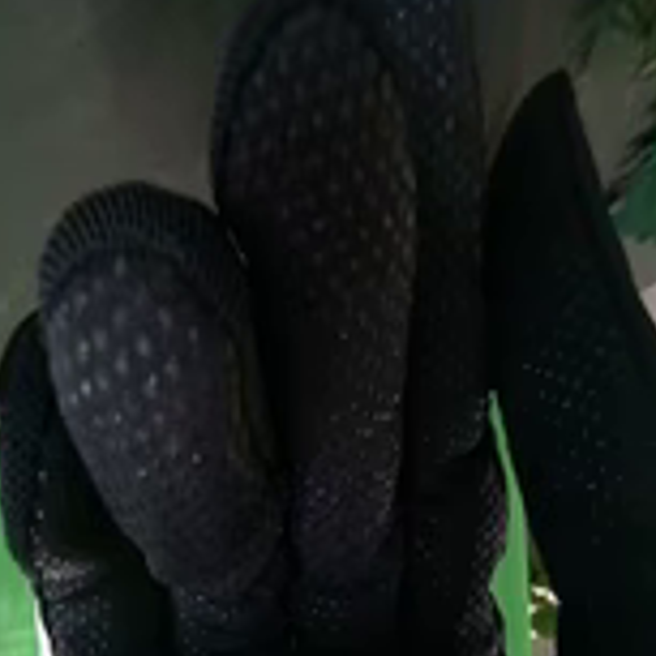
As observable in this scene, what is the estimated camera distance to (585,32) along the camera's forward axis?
0.118m

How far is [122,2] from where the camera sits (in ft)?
0.319

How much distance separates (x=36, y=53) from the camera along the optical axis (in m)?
0.103

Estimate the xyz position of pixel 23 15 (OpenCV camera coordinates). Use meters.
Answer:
(-0.062, -0.036, 0.095)

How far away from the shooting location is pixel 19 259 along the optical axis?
16.4 centimetres

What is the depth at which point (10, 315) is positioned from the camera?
19.7 cm

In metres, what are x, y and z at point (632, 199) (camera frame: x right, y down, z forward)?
(0.102, -0.024, 0.173)

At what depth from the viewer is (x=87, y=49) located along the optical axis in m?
0.104

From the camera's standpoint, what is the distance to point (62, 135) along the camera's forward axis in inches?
4.81

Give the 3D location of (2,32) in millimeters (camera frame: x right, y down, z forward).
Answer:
(-68, -35, 97)

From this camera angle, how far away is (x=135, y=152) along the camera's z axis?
13.1 cm

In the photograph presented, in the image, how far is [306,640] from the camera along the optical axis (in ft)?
0.245
